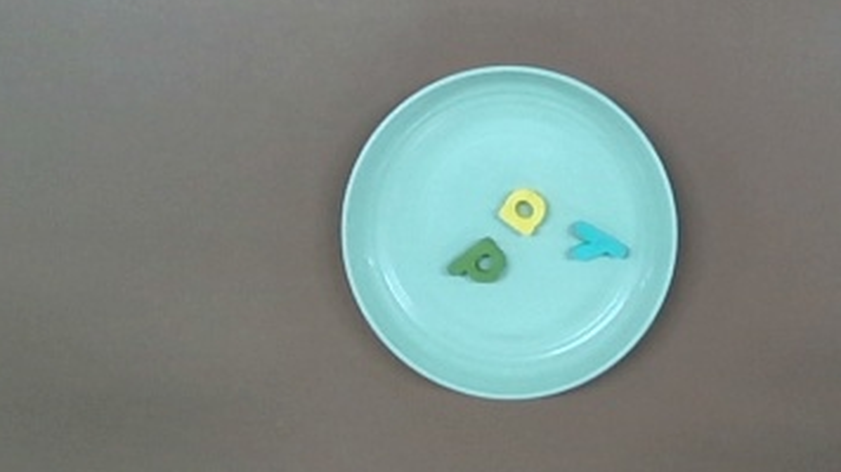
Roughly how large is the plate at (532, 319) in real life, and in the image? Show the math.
Real size ≈ 19.8 cm
Opposite edges: (343, 232), (676, 232)
Apparent size = 676 - 343 = 333 px
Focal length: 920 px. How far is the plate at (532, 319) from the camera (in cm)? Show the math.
Depth = focal length × real size / apparent size = 920 × 19.8 / 333 = 54.7 cm
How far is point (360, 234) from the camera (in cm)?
55.2
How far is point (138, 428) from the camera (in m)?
0.584
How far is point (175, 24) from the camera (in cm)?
56.0
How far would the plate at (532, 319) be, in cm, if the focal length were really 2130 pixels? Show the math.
Depth = focal length × real size / apparent size = 2130 × 19.8 / 333 = 126.6 cm
